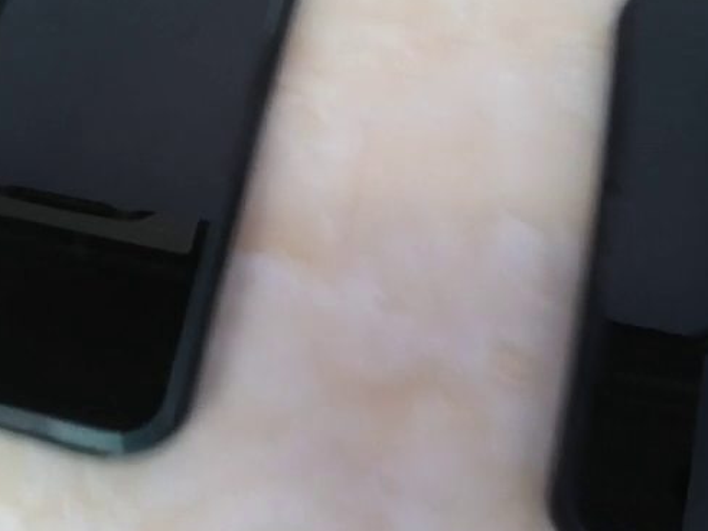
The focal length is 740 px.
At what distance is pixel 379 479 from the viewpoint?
0.510 ft

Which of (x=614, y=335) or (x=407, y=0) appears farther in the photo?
(x=407, y=0)

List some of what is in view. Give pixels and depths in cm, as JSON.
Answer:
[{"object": "phone case", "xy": [100, 182], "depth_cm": 15.8}]

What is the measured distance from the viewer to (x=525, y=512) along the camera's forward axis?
0.155m

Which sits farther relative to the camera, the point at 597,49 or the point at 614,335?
the point at 597,49

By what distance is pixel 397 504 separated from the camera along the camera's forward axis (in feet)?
0.506

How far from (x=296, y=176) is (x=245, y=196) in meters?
0.013

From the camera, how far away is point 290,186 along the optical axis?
0.173 metres

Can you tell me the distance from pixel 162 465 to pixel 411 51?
117 mm

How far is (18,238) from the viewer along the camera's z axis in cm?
15.5

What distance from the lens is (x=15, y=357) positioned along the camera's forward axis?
0.149m

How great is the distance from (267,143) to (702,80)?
0.363 feet

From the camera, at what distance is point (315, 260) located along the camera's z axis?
0.551ft

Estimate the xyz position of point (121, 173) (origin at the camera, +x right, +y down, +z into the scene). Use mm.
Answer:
(-52, -20, 159)

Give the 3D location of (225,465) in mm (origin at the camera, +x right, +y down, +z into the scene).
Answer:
(-28, 43, 155)

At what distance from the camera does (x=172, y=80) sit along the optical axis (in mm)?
165

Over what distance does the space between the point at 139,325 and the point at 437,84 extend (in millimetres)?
93
